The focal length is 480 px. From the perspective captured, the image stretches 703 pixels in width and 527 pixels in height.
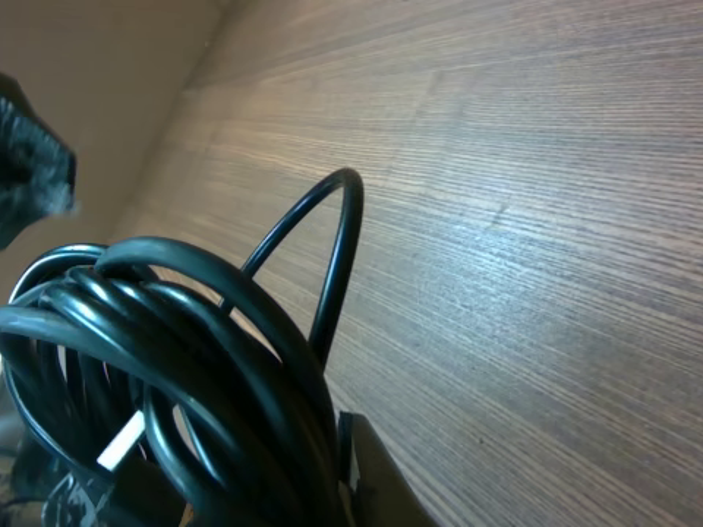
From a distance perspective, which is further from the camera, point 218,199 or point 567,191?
point 218,199

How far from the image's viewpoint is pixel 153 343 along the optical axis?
0.256ft

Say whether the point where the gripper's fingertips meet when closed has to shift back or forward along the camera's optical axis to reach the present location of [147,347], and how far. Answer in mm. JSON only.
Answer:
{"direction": "back", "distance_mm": 17}

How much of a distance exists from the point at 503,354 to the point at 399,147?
172 millimetres

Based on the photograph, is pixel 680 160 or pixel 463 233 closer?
pixel 680 160

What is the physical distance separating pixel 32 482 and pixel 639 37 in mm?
2520

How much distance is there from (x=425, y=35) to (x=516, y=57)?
0.101 m

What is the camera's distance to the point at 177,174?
2.188ft

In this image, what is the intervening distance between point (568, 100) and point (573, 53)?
0.102 ft

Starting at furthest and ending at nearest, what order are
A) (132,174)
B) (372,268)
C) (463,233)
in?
(132,174) → (372,268) → (463,233)

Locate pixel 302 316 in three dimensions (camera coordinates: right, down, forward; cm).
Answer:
(-3.6, 3.9, 34.3)

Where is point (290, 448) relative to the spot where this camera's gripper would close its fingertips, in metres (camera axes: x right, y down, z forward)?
(-0.003, -0.004, -0.016)

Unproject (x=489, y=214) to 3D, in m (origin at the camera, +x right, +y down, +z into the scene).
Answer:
(0.075, -0.027, 0.266)

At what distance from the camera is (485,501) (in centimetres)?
21.0

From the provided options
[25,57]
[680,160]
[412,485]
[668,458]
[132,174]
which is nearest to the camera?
[668,458]

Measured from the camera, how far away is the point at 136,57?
2.497 feet

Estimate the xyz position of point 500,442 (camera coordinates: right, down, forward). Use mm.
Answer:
(65, 80, 215)

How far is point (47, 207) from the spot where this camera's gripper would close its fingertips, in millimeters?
105

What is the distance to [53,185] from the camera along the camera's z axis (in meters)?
0.131

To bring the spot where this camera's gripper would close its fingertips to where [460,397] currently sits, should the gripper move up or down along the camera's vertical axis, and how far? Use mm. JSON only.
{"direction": "down", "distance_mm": 31}

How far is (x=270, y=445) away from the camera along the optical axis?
0.076 metres

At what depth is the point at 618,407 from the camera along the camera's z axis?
0.189 m

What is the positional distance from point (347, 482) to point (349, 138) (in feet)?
1.125

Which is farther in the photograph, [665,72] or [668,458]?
[665,72]

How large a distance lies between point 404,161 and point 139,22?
0.654 meters

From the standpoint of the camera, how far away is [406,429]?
0.250 meters

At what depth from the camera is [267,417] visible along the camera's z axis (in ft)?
0.263
